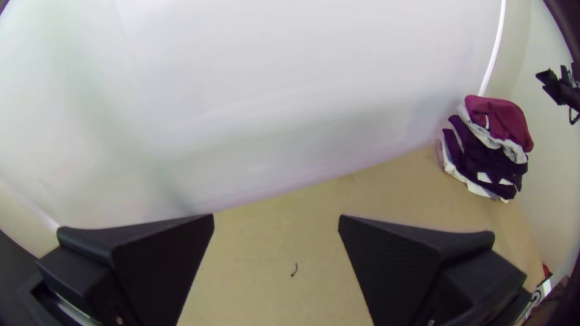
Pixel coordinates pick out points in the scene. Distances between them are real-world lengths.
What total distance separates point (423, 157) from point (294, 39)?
1.700 ft

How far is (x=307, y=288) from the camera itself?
1.208 ft

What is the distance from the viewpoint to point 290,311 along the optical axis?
0.338 metres

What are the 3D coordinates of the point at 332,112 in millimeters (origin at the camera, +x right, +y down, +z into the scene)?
(109, -126, 513)

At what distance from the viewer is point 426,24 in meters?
0.382

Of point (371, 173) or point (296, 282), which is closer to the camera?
point (296, 282)

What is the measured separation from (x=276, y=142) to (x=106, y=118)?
15.75 inches

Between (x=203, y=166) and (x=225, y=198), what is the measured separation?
0.464 ft

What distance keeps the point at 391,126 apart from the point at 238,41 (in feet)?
1.715

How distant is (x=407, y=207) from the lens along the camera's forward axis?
47.0 cm

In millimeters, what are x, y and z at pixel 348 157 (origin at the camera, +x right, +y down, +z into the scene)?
(183, -17, 643)

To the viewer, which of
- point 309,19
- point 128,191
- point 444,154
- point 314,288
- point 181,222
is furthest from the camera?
point 444,154

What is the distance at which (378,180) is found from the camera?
0.529m

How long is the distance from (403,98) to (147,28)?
664 millimetres

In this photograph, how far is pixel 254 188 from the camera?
598 millimetres

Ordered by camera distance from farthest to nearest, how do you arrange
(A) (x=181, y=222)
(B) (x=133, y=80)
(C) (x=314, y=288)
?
(C) (x=314, y=288) > (B) (x=133, y=80) > (A) (x=181, y=222)

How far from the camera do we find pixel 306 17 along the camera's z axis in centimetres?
32.1

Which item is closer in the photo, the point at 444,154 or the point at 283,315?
the point at 283,315

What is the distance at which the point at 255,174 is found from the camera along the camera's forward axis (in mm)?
565

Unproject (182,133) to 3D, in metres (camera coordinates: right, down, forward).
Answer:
(-0.230, -0.065, 0.407)

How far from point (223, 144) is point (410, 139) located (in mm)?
655

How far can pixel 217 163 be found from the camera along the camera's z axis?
49.9cm

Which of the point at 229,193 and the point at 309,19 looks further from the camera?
the point at 229,193
